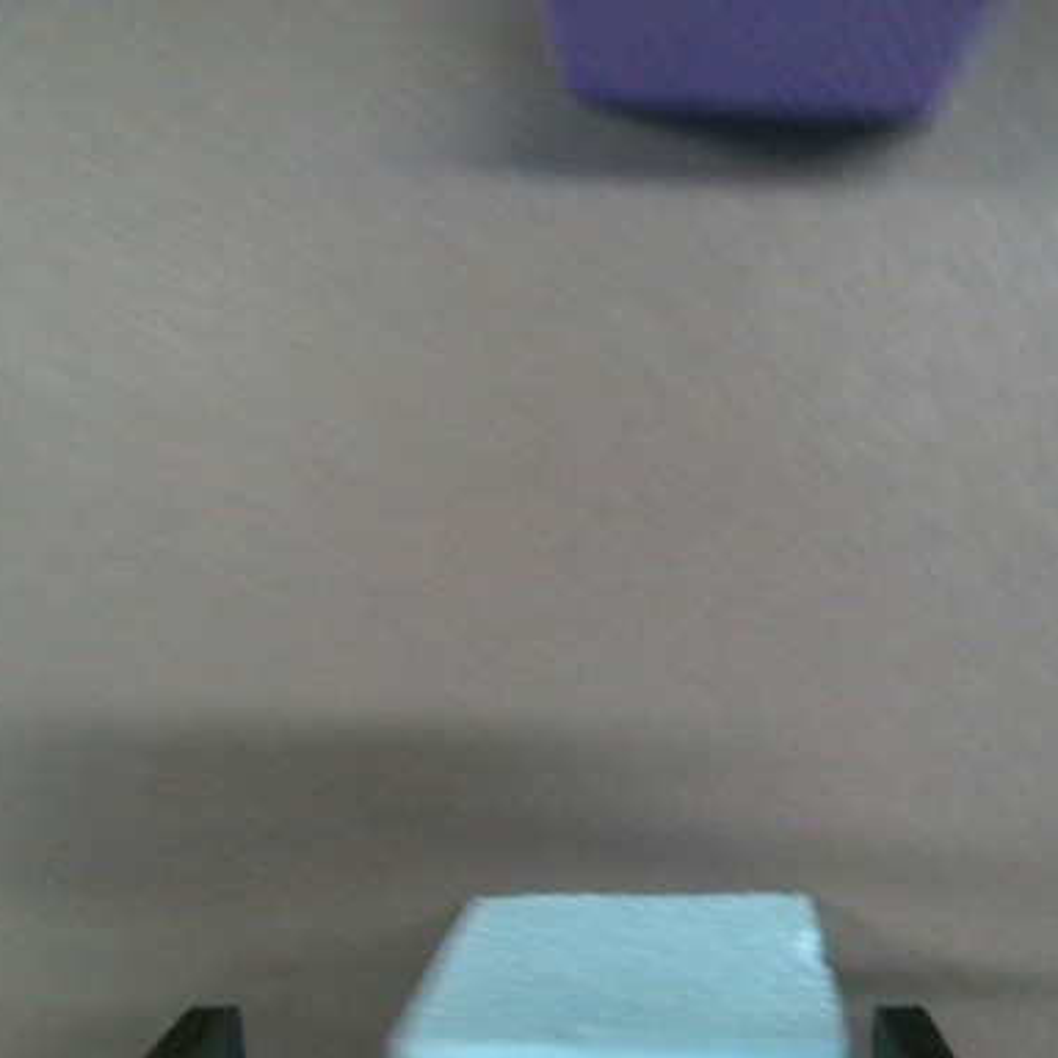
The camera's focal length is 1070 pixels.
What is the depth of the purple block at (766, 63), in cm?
16.5
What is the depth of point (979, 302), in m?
0.181
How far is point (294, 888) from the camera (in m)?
0.197
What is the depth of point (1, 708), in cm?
19.8
